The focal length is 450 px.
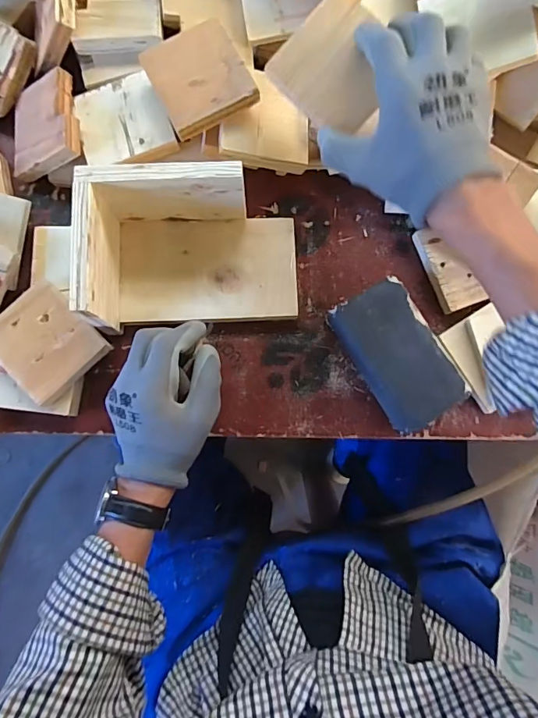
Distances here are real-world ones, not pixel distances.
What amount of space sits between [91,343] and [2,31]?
33.8 centimetres

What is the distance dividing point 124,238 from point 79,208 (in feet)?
0.254

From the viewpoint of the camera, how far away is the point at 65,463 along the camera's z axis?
1045mm

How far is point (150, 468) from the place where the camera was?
384mm

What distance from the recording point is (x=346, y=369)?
0.454 m

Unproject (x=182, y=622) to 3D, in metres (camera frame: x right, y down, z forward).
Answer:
(-0.095, 0.289, 0.493)

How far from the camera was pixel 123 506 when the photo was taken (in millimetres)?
373

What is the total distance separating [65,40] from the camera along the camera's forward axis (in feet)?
1.419

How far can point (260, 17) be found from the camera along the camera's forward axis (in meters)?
0.441

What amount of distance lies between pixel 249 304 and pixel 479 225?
21.4cm

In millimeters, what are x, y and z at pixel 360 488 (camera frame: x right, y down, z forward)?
(126, 177, 615)

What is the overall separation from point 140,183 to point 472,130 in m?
0.261

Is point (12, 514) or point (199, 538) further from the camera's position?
point (12, 514)

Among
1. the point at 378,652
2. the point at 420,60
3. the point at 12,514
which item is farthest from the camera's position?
the point at 12,514

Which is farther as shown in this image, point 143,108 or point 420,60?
point 143,108

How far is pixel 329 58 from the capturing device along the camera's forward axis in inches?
14.66

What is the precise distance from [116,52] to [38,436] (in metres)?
0.837

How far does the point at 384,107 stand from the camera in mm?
323

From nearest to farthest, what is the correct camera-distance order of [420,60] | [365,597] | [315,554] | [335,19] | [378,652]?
[420,60] < [335,19] < [378,652] < [365,597] < [315,554]

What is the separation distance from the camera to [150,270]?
1.465ft

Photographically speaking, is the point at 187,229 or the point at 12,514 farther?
the point at 12,514

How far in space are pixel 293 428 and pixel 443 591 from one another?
24.8 cm

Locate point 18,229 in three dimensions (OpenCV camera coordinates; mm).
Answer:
(-247, -127, 442)
